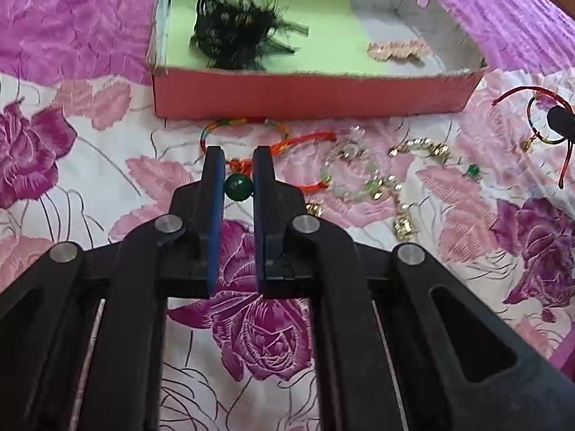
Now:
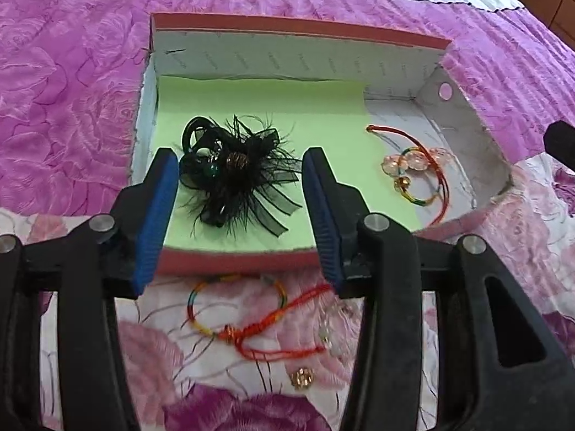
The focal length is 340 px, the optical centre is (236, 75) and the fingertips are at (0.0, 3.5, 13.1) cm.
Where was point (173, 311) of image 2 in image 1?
[188, 148]
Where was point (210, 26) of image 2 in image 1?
out of view
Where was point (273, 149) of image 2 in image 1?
[273, 19]
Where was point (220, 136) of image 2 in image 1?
[228, 8]
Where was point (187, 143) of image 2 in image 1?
[199, 11]
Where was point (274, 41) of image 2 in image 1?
out of view
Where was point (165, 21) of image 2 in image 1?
out of view
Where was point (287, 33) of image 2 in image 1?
out of view
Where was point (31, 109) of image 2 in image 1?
[58, 5]
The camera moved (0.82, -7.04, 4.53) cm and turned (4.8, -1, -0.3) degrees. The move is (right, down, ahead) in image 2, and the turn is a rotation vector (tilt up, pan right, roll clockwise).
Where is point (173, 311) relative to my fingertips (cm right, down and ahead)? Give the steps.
Same point in image 1: (188, 148)
Lens distortion: too large to triangulate
Depth ≈ 15.2 cm
Right of the camera ≈ -3.5 cm
Down from the camera ≈ 13.1 cm
From the fingertips = (right, down, depth) - fingertips = (-3.5, 13.1, 15.2) - (0.0, 3.5, 13.1) = (-3.5, 9.6, 2.1) cm
Between the fingers? no
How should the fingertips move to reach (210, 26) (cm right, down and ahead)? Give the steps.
Same point in image 1: out of view, so can't triangulate
Depth ≈ 25.0 cm
Right of the camera = (x - centre x) × depth / focal length = (210 - 236) × 25.0 / 340 = -1.9 cm
Down from the camera = (y - centre y) × depth / focal length = (26 - 75) × 25.0 / 340 = -3.6 cm
From the fingertips = (right, down, depth) - fingertips = (-1.9, -3.6, 25.0) - (0.0, 3.5, 13.1) = (-1.9, -7.1, 11.9) cm
Between the fingers? no
